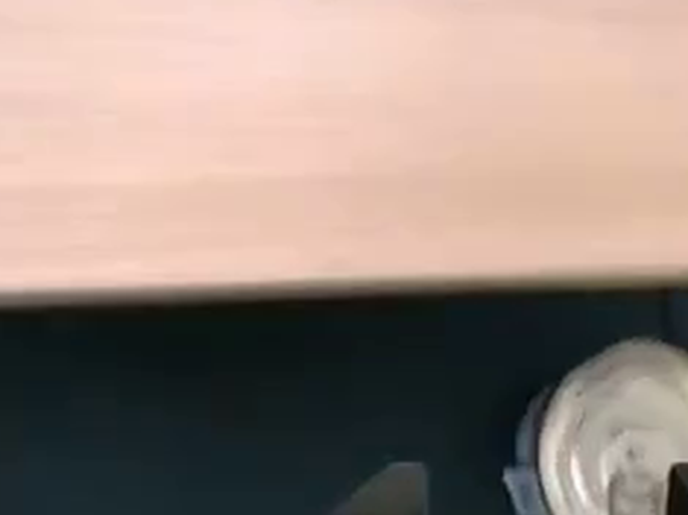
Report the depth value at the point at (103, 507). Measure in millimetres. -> About 337 mm
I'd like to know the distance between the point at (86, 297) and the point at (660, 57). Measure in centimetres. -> About 16.0 cm
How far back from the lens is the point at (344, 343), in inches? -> About 14.5 in
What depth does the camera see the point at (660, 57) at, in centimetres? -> About 25.5 cm
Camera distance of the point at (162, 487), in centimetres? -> About 34.2 cm
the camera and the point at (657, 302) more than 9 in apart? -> Yep
